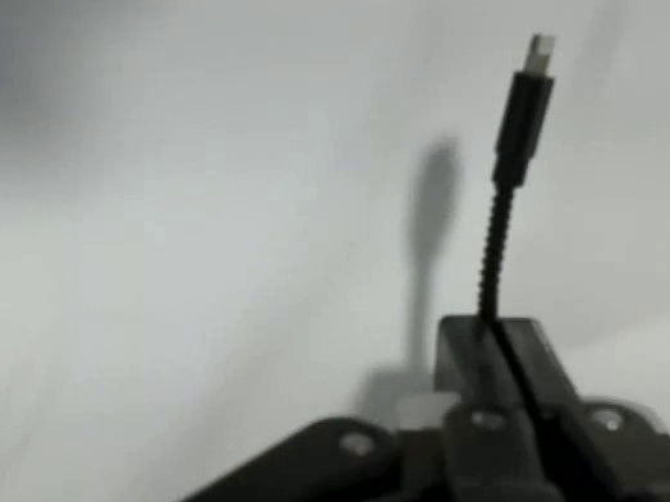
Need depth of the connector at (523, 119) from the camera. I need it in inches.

6.1 inches

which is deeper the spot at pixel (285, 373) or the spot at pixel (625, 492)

the spot at pixel (285, 373)

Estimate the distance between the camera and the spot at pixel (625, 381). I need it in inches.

7.7 inches

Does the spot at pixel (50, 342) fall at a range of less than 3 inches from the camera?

no

